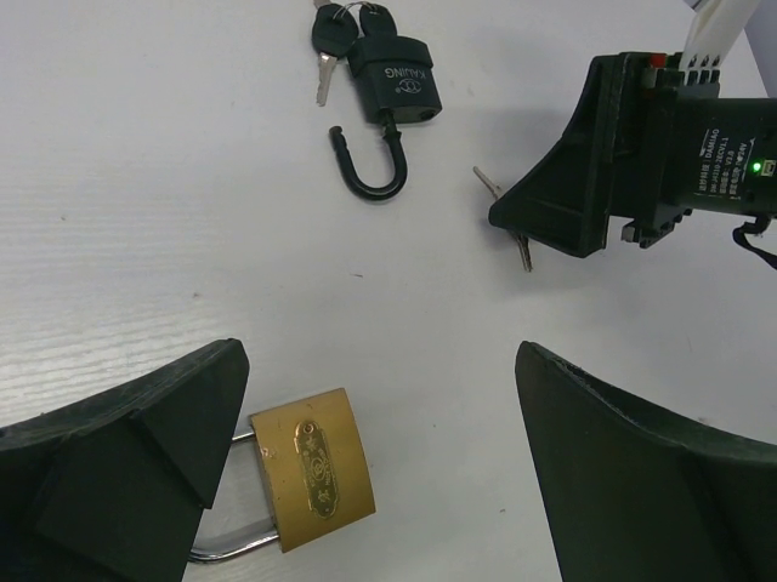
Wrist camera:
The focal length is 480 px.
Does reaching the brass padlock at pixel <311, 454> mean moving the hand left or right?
left
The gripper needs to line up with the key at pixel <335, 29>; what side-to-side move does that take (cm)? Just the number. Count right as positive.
-3.6
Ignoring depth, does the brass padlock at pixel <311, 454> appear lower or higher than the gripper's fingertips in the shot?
lower
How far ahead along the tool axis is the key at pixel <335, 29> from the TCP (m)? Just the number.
0.242
